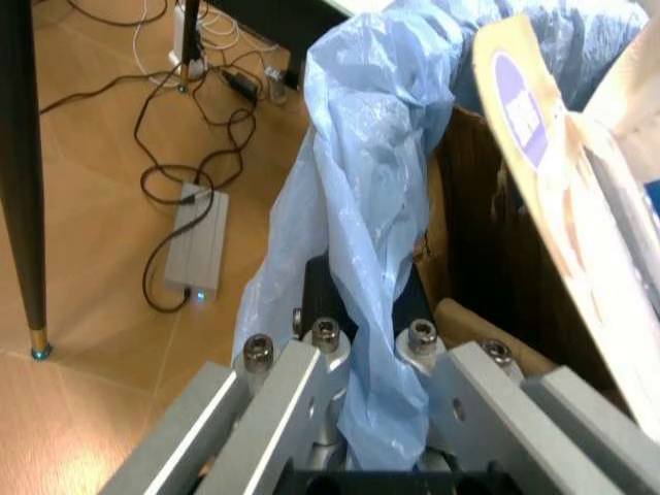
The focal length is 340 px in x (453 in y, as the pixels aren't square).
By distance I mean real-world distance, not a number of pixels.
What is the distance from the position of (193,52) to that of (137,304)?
68.6cm

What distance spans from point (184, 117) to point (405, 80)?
3.871ft

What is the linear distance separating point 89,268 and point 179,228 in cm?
22.1

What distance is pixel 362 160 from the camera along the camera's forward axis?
95 mm

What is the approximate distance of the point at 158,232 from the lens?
92.2cm

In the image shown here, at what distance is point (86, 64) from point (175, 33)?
0.950 ft

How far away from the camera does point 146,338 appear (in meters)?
0.803

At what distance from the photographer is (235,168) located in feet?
3.674

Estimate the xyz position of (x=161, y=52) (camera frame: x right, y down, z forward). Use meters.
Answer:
(-0.604, -0.539, 1.205)

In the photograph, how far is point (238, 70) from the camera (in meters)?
1.328

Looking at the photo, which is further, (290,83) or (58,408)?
(290,83)

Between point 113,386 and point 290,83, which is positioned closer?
point 113,386

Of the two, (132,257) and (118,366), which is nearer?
(118,366)

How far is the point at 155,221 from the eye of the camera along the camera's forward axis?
0.935 metres

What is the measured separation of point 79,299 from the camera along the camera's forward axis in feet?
2.564

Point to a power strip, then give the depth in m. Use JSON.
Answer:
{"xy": [196, 242], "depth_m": 0.914}

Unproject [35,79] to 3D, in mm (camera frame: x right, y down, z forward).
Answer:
(-325, -142, 370)

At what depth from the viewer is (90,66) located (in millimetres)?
1063
